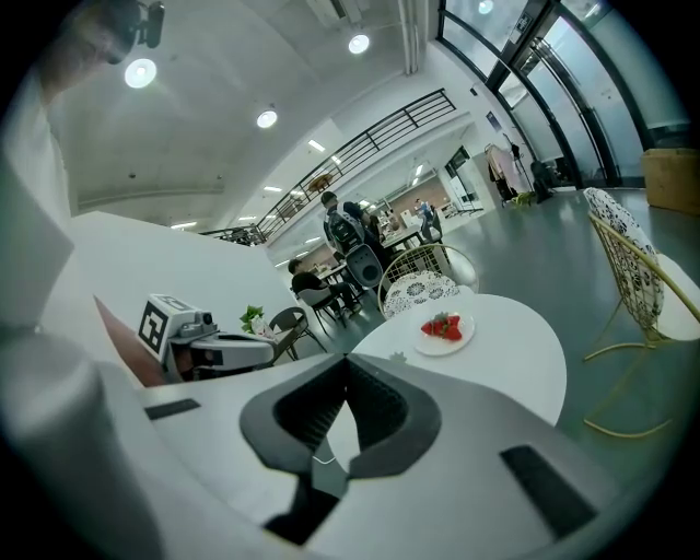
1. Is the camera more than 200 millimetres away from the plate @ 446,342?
yes
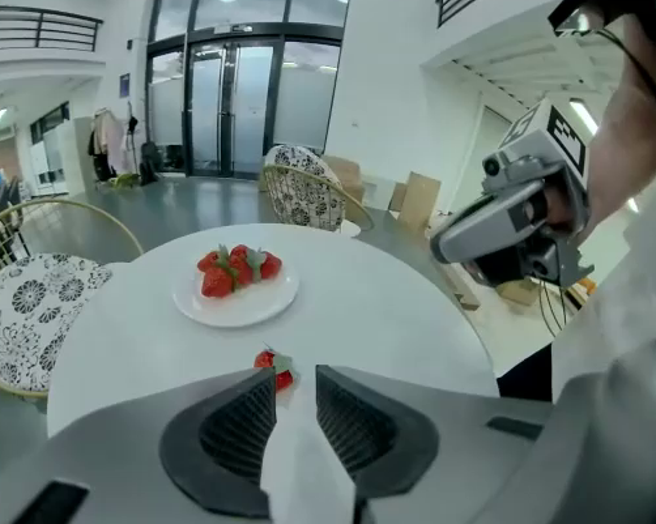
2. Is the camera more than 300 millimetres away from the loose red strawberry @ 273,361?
no
